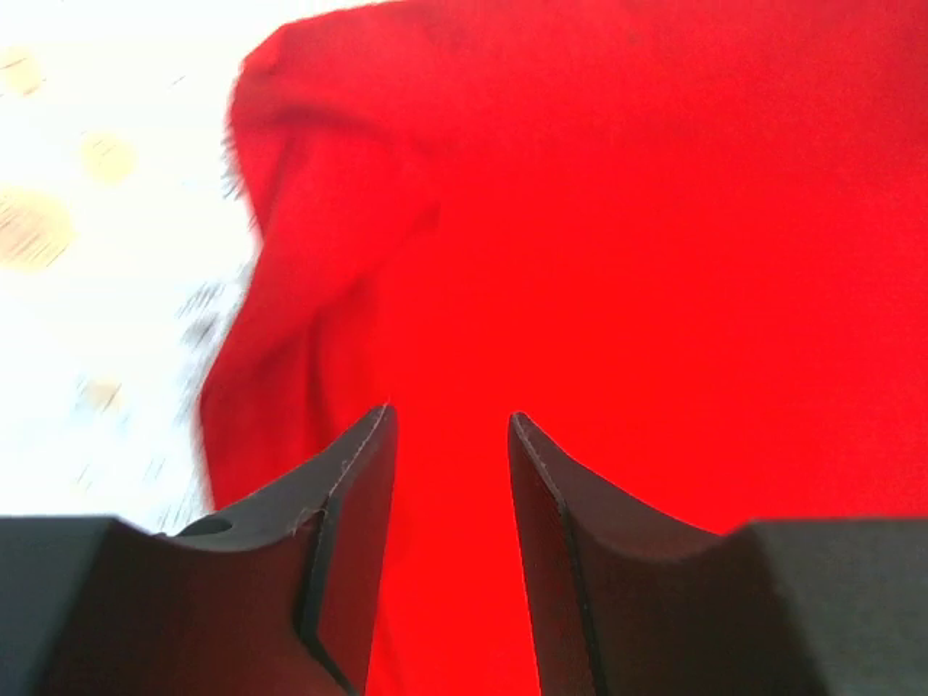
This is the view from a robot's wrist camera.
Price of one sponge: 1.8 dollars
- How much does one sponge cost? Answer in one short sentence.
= One sponge costs 1.8 dollars.
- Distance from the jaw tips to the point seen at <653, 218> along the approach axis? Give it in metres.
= 0.128
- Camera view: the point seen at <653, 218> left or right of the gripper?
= right
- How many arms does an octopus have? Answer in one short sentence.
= An octopus has eight arms.
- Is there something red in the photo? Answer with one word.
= Yes
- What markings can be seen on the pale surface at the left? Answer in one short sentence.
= It has blurry yellowish and grey spots.
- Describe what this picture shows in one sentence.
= Two dark gripper fingers are held over a bright red cloth with a folded edge, lying on a pale surface with blurry spots.
